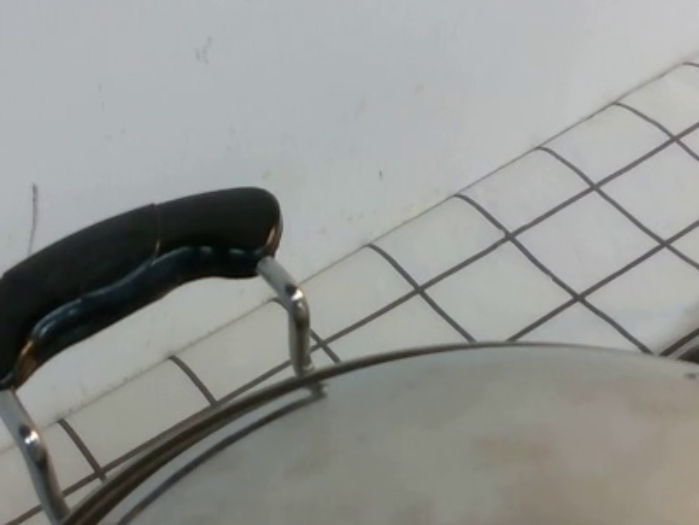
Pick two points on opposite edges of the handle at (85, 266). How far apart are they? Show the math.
Real size ≈ 2.4 cm
Edges: (70, 235), (113, 322)
Size in pixels = √((113 − 70)² + (322 − 235)²) = 97 px
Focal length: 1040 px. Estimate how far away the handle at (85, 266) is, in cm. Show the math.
Distance = focal length × real size ÷ size in pixels = 1040 × 2.4 ÷ 97 = 25.7 cm
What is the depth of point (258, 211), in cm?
25.1
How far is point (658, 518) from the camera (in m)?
0.163
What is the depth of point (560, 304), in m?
0.444
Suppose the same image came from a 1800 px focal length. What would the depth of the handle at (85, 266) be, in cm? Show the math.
Distance = focal length × real size ÷ size in pixels = 1800 × 2.4 ÷ 97 = 44.5 cm
